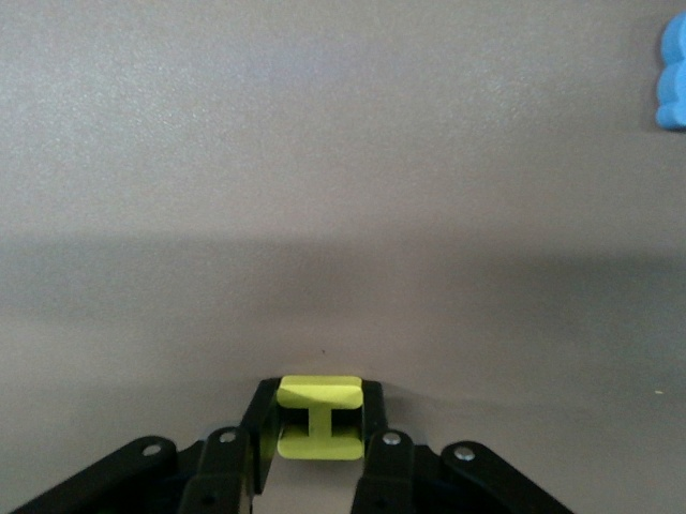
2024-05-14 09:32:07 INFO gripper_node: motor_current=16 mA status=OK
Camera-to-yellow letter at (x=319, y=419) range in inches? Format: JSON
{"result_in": 5.8}
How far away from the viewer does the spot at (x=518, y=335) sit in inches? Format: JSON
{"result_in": 5.9}
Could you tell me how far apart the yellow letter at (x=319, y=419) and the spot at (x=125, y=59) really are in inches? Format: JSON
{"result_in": 5.5}
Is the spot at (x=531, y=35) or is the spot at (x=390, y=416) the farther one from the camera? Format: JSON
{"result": "spot at (x=390, y=416)"}
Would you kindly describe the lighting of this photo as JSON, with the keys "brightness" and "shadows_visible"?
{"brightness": "dim", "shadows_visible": true}
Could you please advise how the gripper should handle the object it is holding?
Keep a steady, gentle grip on its sides so it doesn't slip or twist.
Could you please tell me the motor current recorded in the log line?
The recorded motor current is 16 mA.
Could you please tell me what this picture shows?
A black gripper holds a yellow I-shaped piece over a plain greyish surface, with part of a blue object visible at the upper right edge.
